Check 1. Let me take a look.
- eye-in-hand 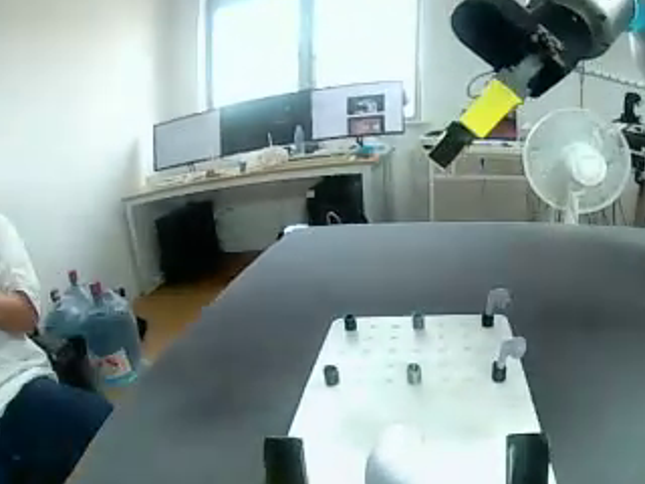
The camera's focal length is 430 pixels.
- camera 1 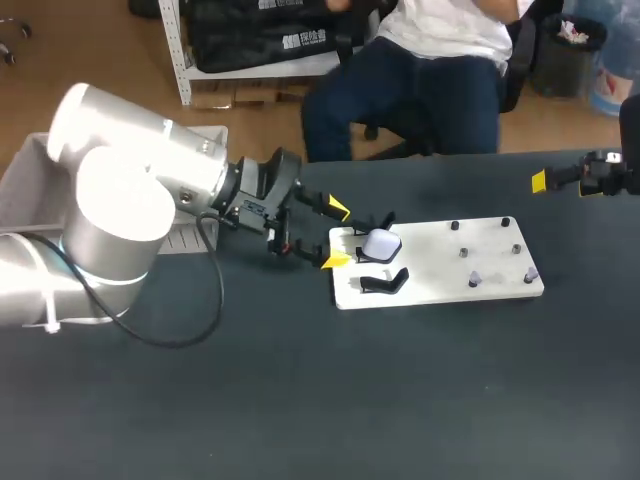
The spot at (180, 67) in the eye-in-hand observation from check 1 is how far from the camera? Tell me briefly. Depth: 3028 mm.
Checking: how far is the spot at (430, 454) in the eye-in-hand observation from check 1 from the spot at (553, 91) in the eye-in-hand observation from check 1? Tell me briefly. Looks like 2828 mm.
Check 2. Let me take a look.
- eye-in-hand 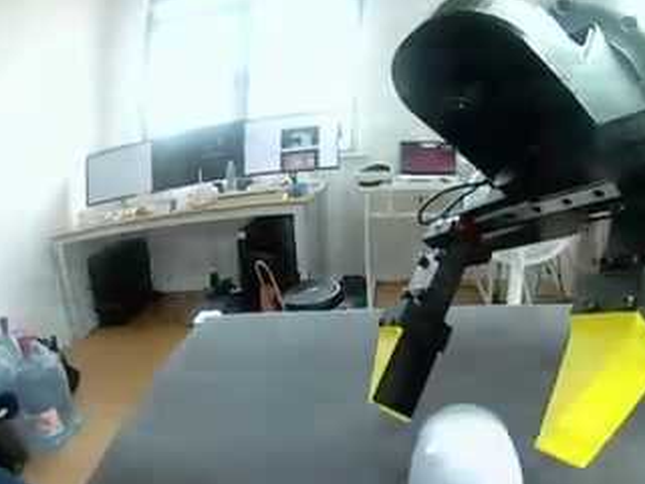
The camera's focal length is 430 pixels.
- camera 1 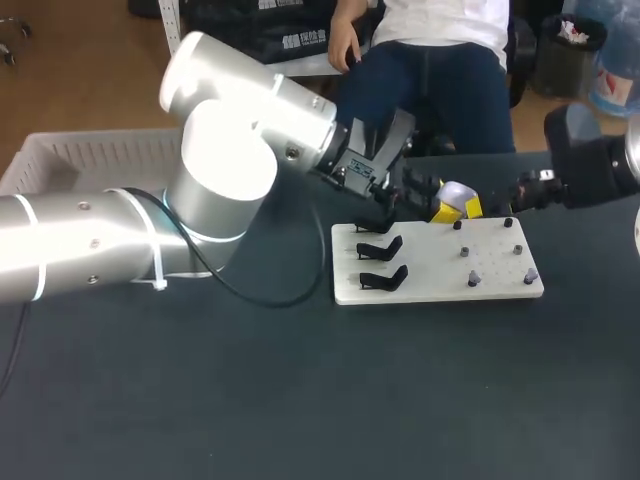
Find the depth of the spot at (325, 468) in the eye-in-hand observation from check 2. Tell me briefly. 305 mm, roughly.
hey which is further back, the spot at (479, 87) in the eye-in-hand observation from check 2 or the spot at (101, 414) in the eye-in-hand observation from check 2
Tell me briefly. The spot at (101, 414) in the eye-in-hand observation from check 2, by depth.
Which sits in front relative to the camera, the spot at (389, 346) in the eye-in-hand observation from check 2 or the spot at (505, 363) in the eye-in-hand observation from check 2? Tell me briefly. The closer one is the spot at (389, 346) in the eye-in-hand observation from check 2.
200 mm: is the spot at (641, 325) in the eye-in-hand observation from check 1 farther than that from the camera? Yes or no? Yes
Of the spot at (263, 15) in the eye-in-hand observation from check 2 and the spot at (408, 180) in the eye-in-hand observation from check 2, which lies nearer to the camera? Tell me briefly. The spot at (408, 180) in the eye-in-hand observation from check 2 is closer.
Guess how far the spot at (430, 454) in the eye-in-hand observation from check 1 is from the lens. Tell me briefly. Approximately 207 mm.
